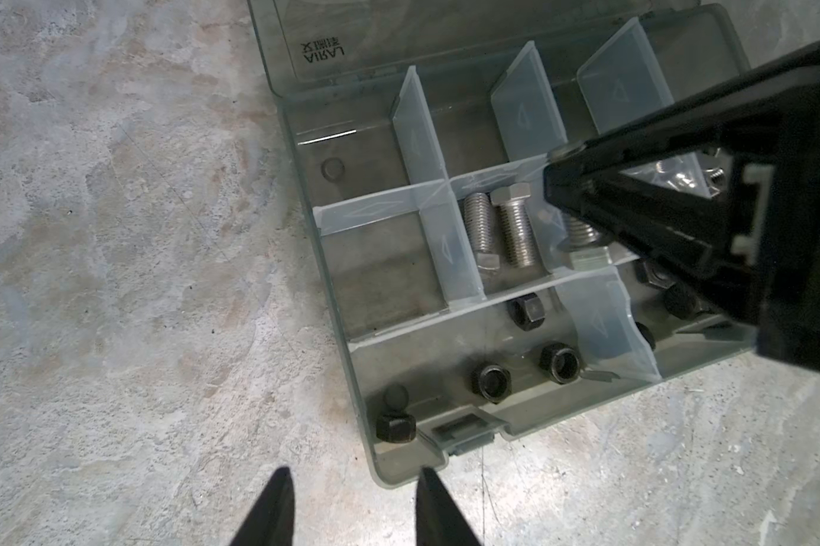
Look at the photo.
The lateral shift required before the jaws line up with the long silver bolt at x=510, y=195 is 0.104m to the right.
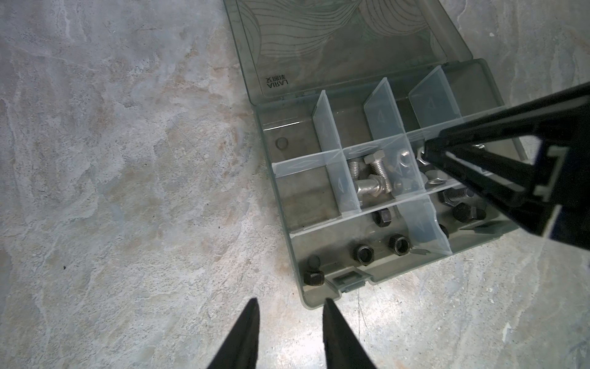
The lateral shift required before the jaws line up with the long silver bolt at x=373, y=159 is 0.104m to the right.
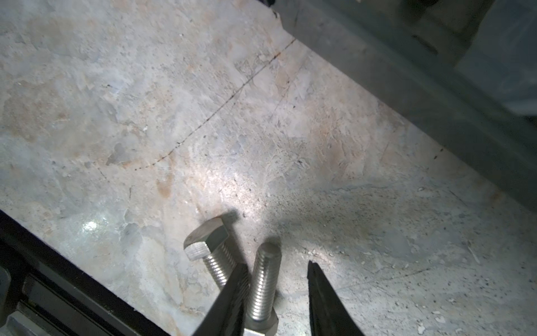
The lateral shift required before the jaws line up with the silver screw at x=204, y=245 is 0.037m to the left.
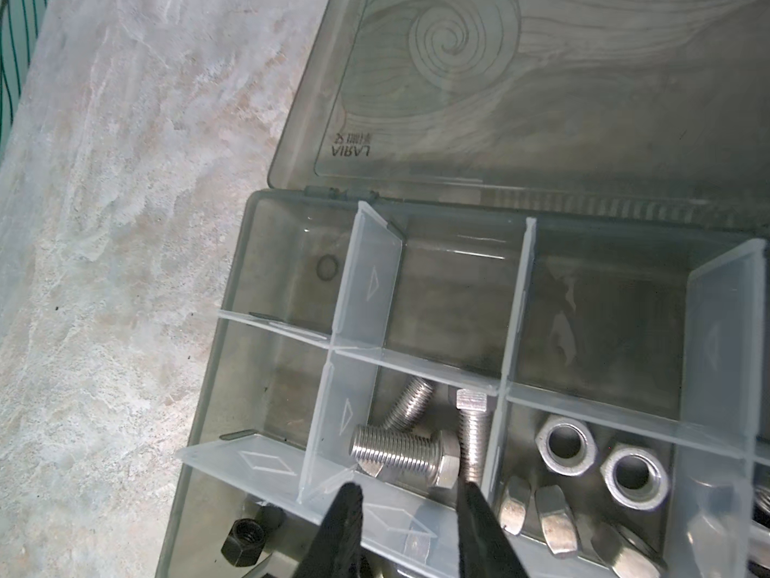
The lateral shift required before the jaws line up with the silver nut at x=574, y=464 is 0.076m to the right.
